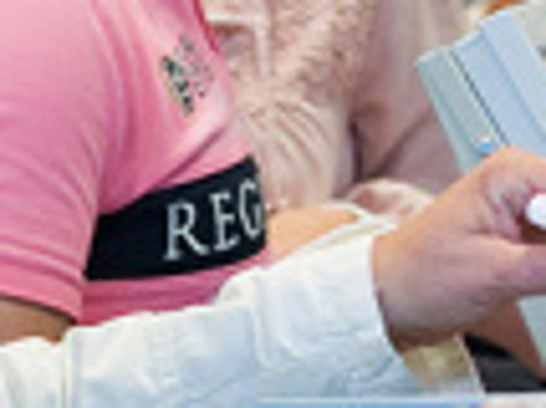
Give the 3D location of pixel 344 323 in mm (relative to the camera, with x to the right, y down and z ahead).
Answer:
(45, 75, 2348)

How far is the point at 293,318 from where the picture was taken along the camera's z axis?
7.73ft

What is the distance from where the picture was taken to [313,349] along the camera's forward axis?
2.35 meters

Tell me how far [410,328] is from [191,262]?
255 mm

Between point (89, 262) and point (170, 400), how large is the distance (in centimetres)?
21

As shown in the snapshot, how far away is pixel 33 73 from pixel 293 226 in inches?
19.7

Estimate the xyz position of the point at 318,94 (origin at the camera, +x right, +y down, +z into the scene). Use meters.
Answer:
(0.04, -0.10, 3.45)

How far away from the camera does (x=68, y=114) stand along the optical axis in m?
2.41

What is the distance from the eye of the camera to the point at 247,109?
331 cm

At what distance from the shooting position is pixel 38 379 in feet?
7.69

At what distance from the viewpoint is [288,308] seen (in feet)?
7.75

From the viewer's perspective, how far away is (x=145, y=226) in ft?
8.38

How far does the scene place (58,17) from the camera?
2448 millimetres

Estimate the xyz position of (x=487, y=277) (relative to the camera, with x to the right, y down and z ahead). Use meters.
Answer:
(0.13, 0.05, 2.29)

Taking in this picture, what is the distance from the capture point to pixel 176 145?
2569 mm
